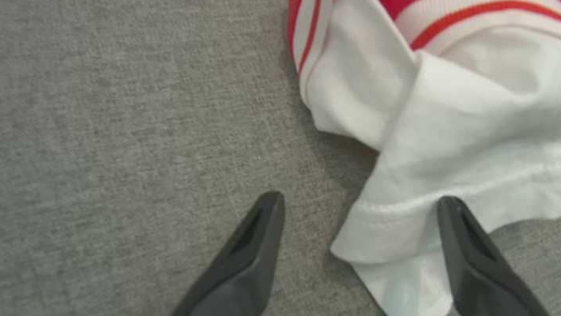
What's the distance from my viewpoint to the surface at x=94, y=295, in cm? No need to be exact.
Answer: Around 10 cm
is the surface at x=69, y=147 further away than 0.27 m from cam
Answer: No
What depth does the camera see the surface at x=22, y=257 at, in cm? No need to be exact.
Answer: Around 10 cm
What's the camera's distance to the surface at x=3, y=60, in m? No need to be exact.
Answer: Around 0.12 m
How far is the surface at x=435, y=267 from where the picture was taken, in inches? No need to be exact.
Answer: Around 4 in
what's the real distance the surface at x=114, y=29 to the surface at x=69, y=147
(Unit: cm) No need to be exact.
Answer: Around 4 cm
